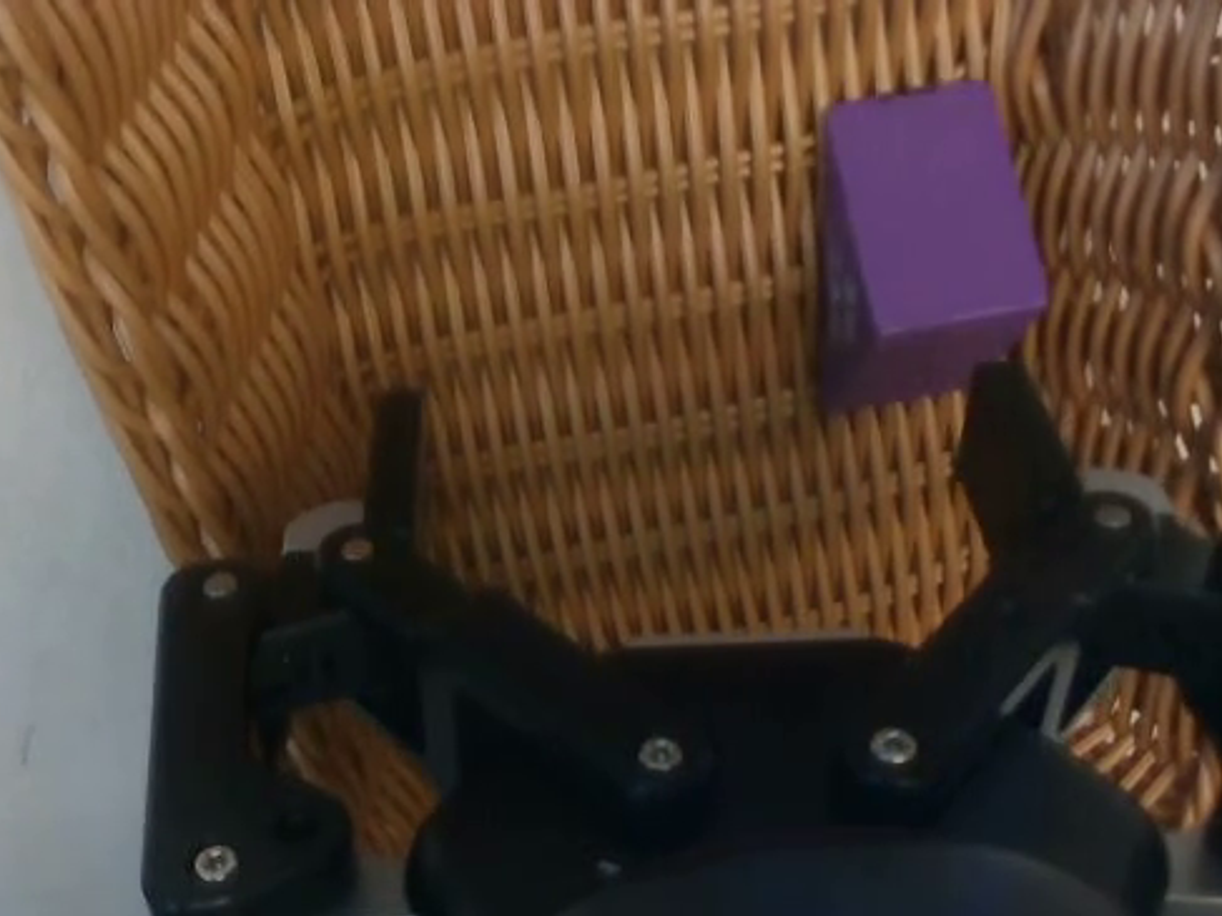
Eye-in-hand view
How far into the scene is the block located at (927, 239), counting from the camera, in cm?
27 cm
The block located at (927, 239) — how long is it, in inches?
2 in
